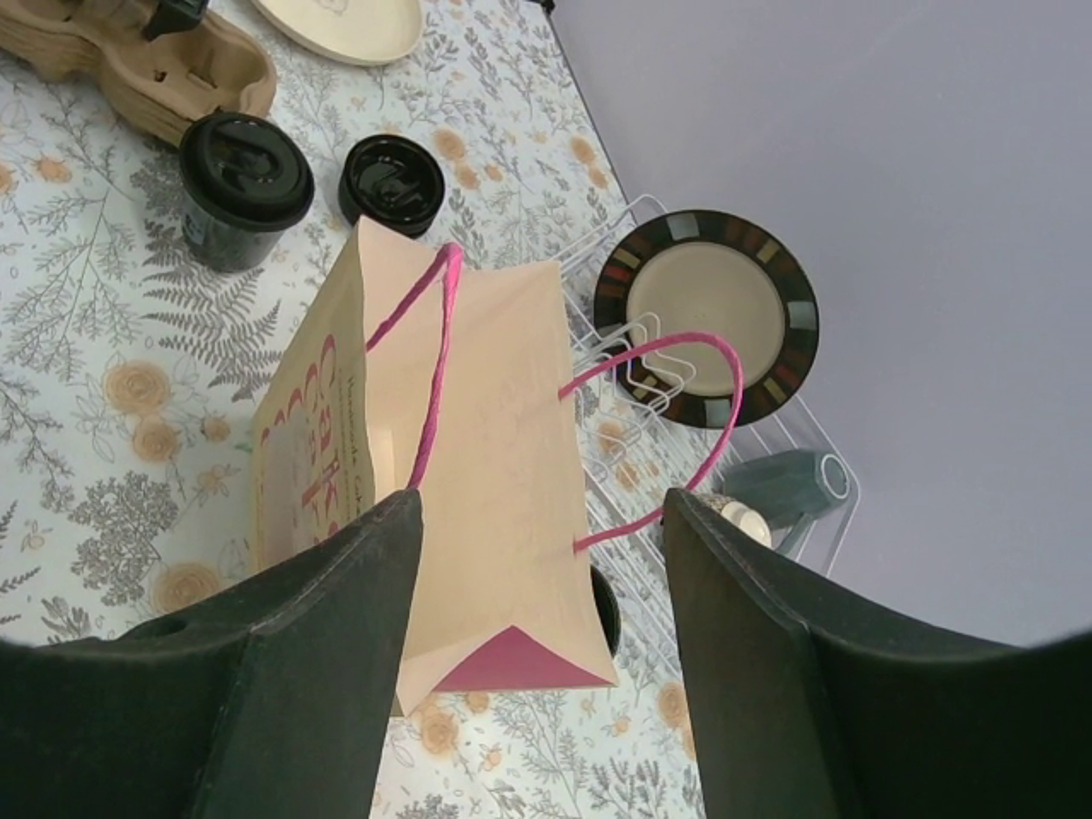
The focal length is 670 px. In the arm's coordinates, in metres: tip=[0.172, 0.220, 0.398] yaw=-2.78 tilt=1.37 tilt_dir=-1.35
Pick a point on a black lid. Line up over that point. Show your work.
Black lid: at (244, 171)
Where the gripper would land: (222, 660)
Error right in the image: about -0.065 m, after correcting for the viewing angle (in raw pixels, the point is right of the landing spot)
Error up in the image: about 0.296 m
Image right, in the arm's axes = (cos(yaw), sin(yaw)) = (cos(-2.78), sin(-2.78)) = (-0.935, -0.354)
Image up, in the arm's axes = (-sin(yaw), cos(yaw)) = (0.354, -0.935)
Move = error right * image right + error up * image up = -0.065 * (-0.935, -0.354) + 0.296 * (0.354, -0.935) = (0.166, -0.254) m
Goal = tip + move = (0.172, 0.220) + (0.166, -0.254) = (0.338, -0.034) m
Distance to move = sqrt(0.166^2 + (-0.254)^2) = 0.303 m
Lined up before moving (within 0.02 m)? 0.303 >= 0.02, so no
